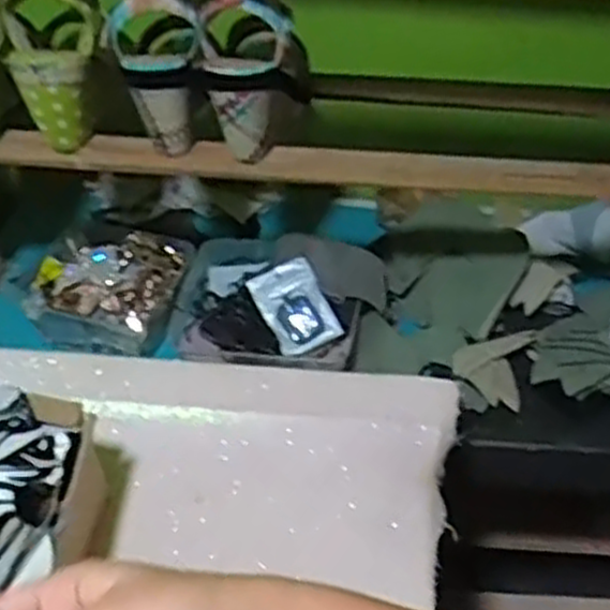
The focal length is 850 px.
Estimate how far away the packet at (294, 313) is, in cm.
92.5
